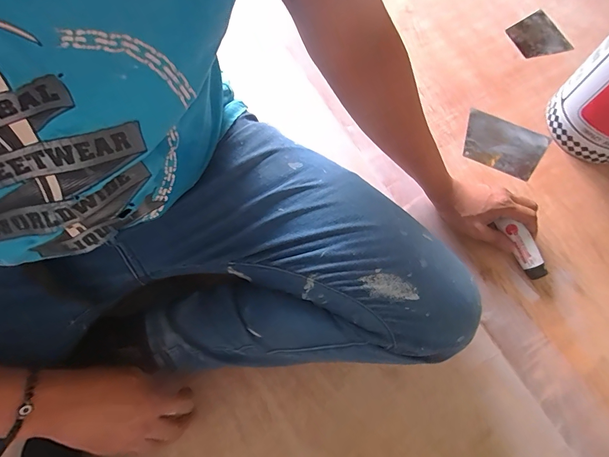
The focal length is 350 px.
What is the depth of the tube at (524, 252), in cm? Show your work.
Edges: (502, 218), (541, 278)
Real span ≈ 10.4 cm
Span in pixels = √((541 - 502)² + (278 - 218)²) = 72 px
Depth = focal length · real span / span in pixels = 350 · 10.4 / 72 = 50.6 cm
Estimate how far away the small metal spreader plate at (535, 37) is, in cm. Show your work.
Edges: (536, 11), (567, 51)
Real span ≈ 9.8 cm
Span in pixels = √((567 - 536)² + (51 - 11)²) = 51 px
Depth = focal length · real span / span in pixels = 350 · 9.8 / 51 = 67.3 cm
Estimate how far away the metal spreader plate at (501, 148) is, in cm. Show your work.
Edges: (466, 129), (541, 158)
Real span ≈ 13.8 cm
Span in pixels = √((541 - 466)² + (158 - 129)²) = 80 px
Depth = focal length · real span / span in pixels = 350 · 13.8 / 80 = 60.4 cm
